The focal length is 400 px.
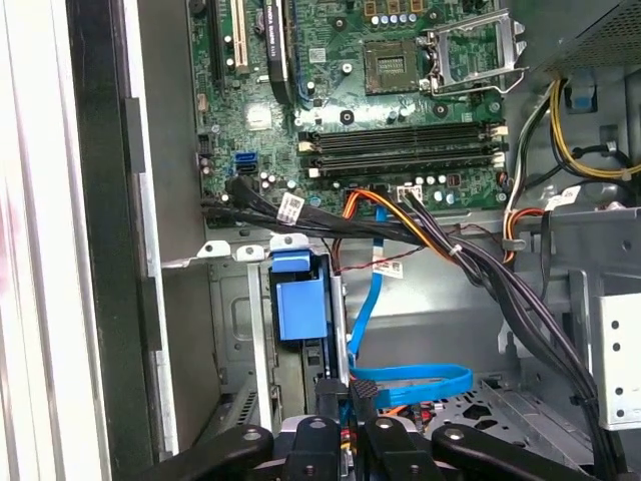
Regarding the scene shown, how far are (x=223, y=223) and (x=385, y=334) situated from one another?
0.163m

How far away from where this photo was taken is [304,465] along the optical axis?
92mm

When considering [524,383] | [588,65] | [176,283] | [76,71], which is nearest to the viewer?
[76,71]

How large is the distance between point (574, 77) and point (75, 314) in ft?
1.480

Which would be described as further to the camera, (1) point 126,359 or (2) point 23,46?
(2) point 23,46

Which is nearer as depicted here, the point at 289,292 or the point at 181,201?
the point at 289,292

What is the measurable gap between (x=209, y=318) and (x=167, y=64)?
0.624 ft

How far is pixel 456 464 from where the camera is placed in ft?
0.344

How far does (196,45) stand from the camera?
318 mm

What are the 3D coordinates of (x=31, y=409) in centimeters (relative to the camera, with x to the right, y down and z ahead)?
(-25.1, 14.4, 34.4)

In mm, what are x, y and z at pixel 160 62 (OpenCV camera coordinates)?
(-92, -107, 231)

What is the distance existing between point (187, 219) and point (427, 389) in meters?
0.188

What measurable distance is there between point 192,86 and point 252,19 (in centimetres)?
7.1

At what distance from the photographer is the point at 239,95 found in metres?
0.317

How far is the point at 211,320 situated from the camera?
0.329 metres

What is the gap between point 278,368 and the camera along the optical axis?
18.5 cm

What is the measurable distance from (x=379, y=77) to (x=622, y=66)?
17.8 cm

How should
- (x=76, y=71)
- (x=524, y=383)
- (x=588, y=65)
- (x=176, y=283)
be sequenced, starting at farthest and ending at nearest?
(x=524, y=383)
(x=588, y=65)
(x=176, y=283)
(x=76, y=71)

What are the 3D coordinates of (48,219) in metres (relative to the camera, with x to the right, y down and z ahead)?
(-0.233, -0.022, 0.340)

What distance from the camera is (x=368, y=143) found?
1.021ft

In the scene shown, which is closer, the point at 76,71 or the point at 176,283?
the point at 76,71

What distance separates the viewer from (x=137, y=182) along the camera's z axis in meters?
0.168

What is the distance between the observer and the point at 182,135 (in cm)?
27.5
